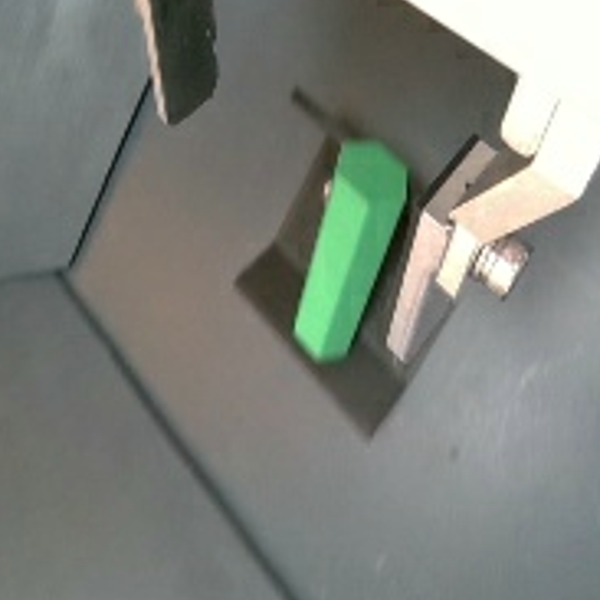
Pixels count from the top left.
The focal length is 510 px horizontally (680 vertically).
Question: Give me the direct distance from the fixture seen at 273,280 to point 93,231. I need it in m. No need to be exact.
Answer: approximately 0.19m

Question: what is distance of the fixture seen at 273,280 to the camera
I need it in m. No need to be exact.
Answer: approximately 0.35m

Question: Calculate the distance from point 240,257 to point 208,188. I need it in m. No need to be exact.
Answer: approximately 0.05m

